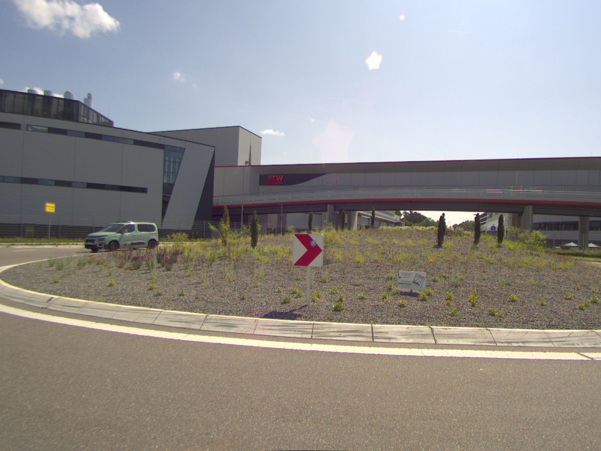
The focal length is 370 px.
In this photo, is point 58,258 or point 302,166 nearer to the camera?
point 58,258

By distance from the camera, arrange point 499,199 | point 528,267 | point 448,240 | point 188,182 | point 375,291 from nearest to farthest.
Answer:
point 375,291
point 528,267
point 448,240
point 499,199
point 188,182

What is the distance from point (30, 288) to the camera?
7.05m

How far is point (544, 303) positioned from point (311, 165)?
59.9m

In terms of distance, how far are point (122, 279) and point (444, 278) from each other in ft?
22.8

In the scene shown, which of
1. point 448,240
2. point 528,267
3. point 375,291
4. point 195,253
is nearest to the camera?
point 375,291

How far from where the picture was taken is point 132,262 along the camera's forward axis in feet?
33.8

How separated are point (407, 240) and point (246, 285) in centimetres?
855

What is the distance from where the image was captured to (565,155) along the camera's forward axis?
50319mm

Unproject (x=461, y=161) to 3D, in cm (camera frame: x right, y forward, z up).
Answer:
(2448, 5569, 943)

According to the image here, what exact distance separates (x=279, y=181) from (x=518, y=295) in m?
62.6

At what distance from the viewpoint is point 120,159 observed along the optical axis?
1945 inches

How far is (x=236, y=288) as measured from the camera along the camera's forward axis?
7.04 meters

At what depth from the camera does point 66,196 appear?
46.7 metres

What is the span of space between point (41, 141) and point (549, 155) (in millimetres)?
66350

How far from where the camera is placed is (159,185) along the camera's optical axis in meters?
52.2

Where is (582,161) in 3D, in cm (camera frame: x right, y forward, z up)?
(3908, 5026, 851)

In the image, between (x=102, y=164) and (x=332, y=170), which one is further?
(x=332, y=170)

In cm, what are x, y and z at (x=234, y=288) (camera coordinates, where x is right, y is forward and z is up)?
(-124, 699, -114)

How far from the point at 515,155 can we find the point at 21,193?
64.9 meters

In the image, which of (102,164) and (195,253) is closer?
(195,253)

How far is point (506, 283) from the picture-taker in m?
7.50

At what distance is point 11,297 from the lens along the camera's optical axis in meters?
6.87
